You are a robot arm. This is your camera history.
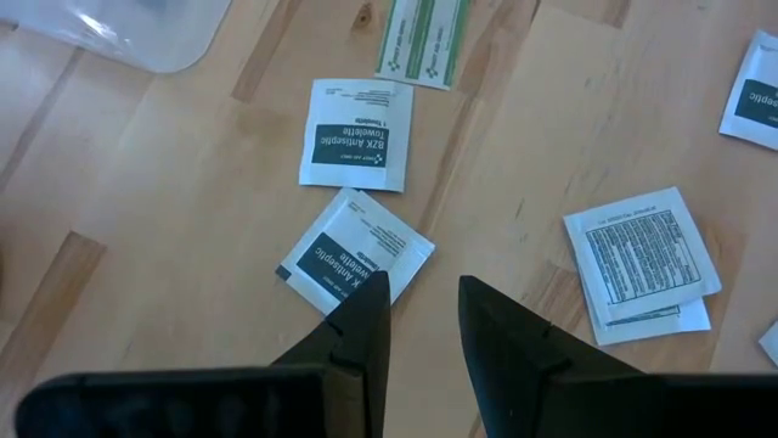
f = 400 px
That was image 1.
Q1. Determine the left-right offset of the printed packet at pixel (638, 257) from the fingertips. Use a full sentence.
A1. I need to move sideways to line up with the printed packet at pixel (638, 257), and the move is 10.3cm right.

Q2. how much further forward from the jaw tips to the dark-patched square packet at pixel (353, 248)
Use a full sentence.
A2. Ignoring sideways offset, the dark-patched square packet at pixel (353, 248) is ahead of the fingertips along the approach axis by 7.6cm.

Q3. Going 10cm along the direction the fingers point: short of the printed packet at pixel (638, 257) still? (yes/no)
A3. No

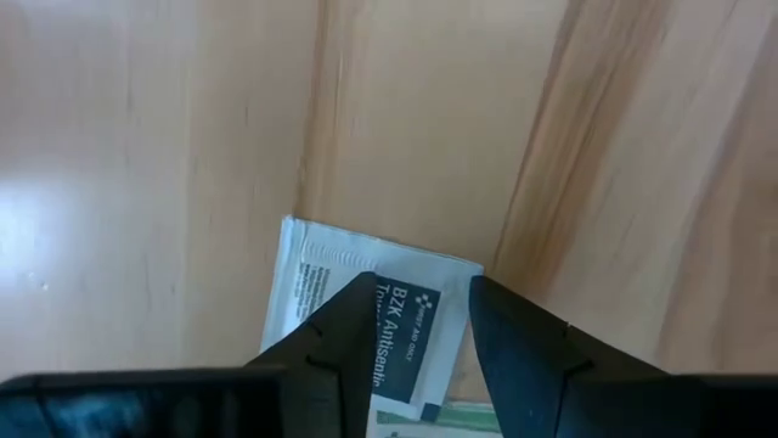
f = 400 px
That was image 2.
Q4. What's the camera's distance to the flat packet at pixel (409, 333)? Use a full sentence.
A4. Judging by eye, the flat packet at pixel (409, 333) is 11.4cm from the camera.

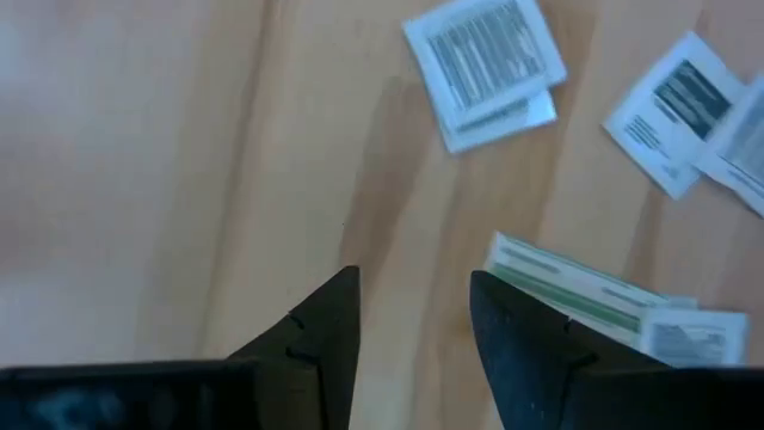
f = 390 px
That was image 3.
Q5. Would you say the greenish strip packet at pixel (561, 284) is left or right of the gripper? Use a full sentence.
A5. In this image, the greenish strip packet at pixel (561, 284) sits on the gripper's right.

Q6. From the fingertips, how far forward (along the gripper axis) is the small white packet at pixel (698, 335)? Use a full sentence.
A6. The forward distance from the fingertips along the gripper's pointing direction to the small white packet at pixel (698, 335) is 5.5cm.

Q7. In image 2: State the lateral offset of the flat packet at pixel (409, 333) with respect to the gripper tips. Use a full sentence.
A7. The side offset from the fingertips to the flat packet at pixel (409, 333) works out to 0.5cm left.

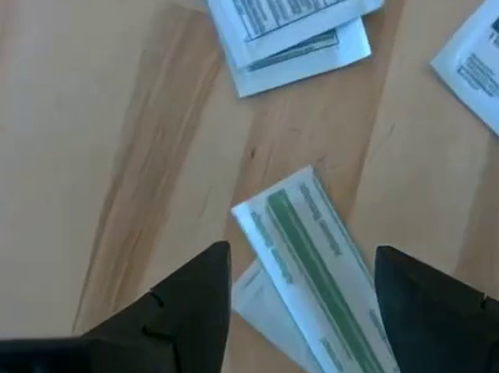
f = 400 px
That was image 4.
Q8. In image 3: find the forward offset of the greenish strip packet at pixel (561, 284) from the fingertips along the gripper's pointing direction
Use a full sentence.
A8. The remaining forward travel before the fingers are even with the greenish strip packet at pixel (561, 284) is 6.2cm.

